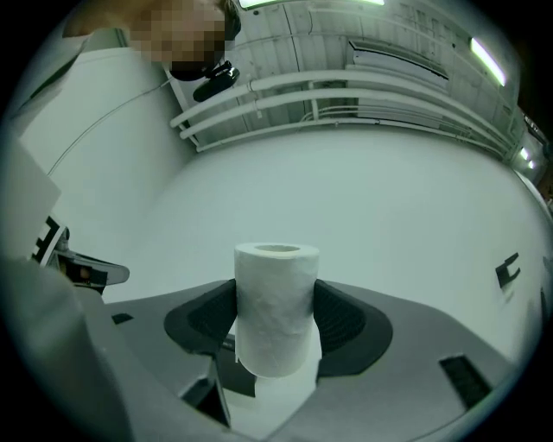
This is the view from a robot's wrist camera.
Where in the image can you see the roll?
(277, 305)
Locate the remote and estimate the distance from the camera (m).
No remote in view
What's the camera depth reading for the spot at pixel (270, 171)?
Approx. 0.768 meters
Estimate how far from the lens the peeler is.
Can't see any peeler
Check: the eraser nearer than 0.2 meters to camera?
Not in frame
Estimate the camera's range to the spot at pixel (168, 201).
Approx. 0.843 meters
